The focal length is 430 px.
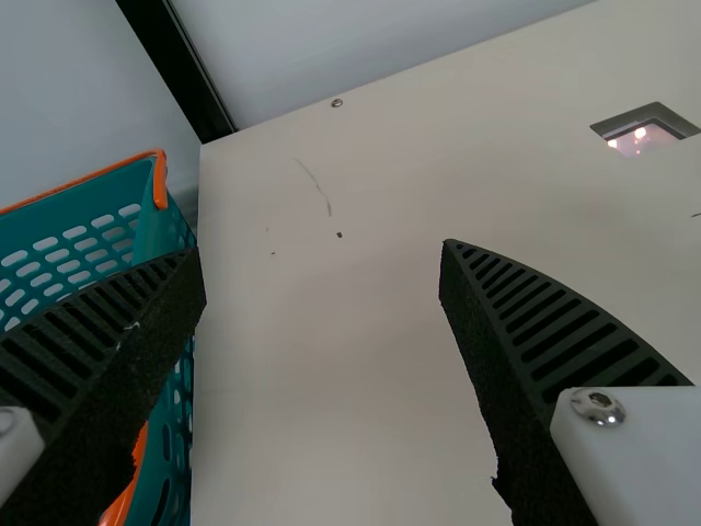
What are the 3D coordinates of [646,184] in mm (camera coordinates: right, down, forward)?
(216, -52, 308)

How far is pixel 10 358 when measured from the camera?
80 millimetres

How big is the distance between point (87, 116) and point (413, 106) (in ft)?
1.279

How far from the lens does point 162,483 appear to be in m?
0.224

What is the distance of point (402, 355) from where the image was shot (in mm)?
273

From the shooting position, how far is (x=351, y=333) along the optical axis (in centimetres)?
29.2

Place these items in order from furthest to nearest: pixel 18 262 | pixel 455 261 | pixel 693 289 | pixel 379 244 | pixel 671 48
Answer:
1. pixel 18 262
2. pixel 671 48
3. pixel 379 244
4. pixel 693 289
5. pixel 455 261

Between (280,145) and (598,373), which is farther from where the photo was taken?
(280,145)

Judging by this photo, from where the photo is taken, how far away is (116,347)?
8.7cm

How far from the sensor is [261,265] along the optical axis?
0.355m

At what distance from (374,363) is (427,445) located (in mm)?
60

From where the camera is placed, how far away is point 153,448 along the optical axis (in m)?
0.223

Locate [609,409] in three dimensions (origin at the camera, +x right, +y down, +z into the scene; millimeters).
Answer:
(40, 24, 66)

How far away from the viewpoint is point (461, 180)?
359 mm

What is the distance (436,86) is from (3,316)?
53.2 centimetres

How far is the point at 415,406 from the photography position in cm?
25.1

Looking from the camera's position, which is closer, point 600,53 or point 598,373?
point 598,373

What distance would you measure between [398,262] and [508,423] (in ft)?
0.778

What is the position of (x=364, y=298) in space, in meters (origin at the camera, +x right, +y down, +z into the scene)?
(0.010, 0.031, 0.308)

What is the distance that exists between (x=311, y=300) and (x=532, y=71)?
0.329 metres

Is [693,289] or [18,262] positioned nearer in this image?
[693,289]

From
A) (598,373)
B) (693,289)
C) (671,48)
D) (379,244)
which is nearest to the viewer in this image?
(598,373)

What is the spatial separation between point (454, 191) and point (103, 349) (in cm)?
30.8
